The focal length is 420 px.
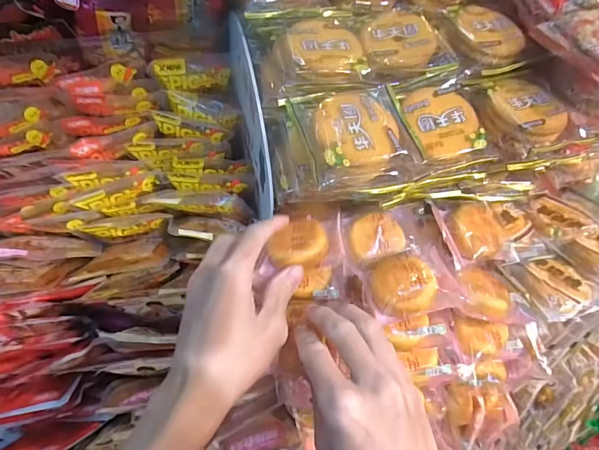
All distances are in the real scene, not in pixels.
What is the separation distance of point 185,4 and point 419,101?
0.250 meters

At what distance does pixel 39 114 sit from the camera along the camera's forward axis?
44.9 centimetres

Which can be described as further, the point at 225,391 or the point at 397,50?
the point at 397,50

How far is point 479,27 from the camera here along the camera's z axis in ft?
1.227

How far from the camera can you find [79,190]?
42.6 centimetres

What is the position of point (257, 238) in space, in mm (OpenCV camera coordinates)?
(-33, 10, 326)

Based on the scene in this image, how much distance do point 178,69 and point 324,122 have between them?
0.231 meters

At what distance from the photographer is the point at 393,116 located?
0.335 meters

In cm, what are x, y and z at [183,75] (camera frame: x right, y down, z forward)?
(-12.8, -16.5, 46.5)

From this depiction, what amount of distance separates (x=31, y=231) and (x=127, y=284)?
0.362ft

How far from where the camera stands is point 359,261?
0.378 metres

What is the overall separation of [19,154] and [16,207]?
6.8 cm

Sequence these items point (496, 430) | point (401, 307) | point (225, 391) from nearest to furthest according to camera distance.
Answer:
1. point (225, 391)
2. point (401, 307)
3. point (496, 430)

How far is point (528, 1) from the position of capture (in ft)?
1.250

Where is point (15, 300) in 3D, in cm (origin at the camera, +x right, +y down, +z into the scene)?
(-26.2, 7.0, 39.0)

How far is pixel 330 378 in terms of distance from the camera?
10.39 inches

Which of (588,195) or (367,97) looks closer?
(367,97)

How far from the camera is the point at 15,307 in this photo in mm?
388

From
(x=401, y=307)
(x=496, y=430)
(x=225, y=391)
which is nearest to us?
(x=225, y=391)

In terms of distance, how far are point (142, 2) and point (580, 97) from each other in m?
0.407

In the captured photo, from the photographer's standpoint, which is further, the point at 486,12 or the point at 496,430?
the point at 496,430

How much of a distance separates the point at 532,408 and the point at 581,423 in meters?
0.063

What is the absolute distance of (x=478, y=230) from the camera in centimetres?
38.5
